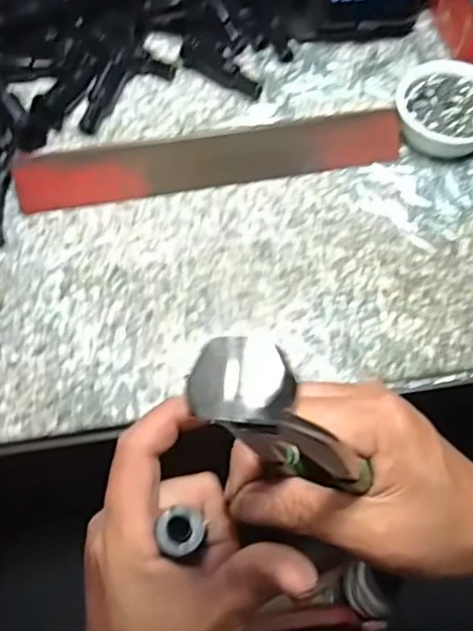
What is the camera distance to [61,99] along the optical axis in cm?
45.1

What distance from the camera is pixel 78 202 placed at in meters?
0.423

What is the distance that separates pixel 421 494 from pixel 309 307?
17.5 cm

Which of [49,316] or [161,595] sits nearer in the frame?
[161,595]

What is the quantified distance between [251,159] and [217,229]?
0.183ft

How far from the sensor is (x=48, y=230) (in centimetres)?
41.3

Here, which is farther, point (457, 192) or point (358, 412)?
point (457, 192)

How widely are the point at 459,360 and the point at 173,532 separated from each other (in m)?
0.224

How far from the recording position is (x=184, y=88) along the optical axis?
0.477 meters

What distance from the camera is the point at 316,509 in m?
0.242

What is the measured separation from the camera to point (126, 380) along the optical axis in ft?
1.209

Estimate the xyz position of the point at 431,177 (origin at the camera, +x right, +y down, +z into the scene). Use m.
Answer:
(0.137, -0.097, 0.443)

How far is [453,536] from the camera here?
23.7cm

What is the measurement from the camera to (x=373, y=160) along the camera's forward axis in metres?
0.447

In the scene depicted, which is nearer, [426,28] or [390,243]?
[390,243]

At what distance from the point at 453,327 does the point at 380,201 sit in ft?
0.332

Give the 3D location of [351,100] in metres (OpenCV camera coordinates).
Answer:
(0.088, -0.162, 0.481)

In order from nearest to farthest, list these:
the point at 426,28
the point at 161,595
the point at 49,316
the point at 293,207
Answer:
1. the point at 161,595
2. the point at 49,316
3. the point at 293,207
4. the point at 426,28

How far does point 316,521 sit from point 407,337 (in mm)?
177

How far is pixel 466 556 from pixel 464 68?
353mm

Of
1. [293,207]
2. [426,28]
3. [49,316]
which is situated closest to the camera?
[49,316]

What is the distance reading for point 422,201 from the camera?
43.4 cm

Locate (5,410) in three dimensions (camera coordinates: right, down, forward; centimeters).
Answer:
(-13.1, 5.4, 35.8)
